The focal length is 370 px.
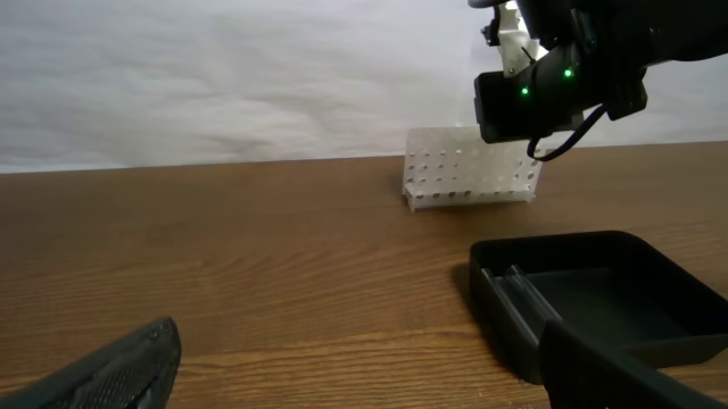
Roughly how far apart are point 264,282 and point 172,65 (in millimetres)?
354

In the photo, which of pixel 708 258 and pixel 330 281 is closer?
pixel 330 281

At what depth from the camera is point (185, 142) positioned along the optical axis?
0.572m

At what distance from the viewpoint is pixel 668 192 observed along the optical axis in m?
0.545

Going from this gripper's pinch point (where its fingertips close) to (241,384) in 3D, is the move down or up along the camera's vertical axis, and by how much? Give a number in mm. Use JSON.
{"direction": "down", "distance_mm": 95}

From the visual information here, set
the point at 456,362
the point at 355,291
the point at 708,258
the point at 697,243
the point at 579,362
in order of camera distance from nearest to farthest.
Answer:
the point at 579,362, the point at 456,362, the point at 355,291, the point at 708,258, the point at 697,243

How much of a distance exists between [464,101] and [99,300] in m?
0.568

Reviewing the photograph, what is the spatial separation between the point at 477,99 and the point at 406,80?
0.798 ft

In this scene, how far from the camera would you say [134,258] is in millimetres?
389

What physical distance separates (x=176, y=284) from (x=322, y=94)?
0.352m

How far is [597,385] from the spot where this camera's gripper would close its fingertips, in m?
0.054

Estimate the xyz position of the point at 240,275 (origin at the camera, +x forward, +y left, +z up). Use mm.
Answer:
(370, 117, -70)

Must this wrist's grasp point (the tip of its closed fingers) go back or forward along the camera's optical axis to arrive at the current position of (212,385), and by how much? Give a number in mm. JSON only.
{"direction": "forward", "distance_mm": 170}

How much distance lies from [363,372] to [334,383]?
2.3 centimetres

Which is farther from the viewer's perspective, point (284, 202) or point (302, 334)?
point (284, 202)

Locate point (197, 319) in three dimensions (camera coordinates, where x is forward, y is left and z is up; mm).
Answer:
(319, 139, -99)

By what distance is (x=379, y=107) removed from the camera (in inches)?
23.58

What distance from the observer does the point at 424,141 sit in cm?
45.4

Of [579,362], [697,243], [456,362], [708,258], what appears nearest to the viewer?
[579,362]

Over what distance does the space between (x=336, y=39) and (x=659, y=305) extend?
1.634 ft

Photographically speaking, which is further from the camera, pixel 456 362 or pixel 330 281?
pixel 330 281

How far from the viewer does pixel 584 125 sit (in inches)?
12.12

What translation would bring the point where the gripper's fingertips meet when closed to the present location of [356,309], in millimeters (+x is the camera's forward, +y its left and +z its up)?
(237, 1, -59)

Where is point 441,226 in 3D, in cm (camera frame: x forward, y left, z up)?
(45.6, -10.5, -2.6)

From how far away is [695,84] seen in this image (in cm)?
67.2

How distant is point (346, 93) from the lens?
57.8 cm

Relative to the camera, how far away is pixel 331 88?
22.45 inches
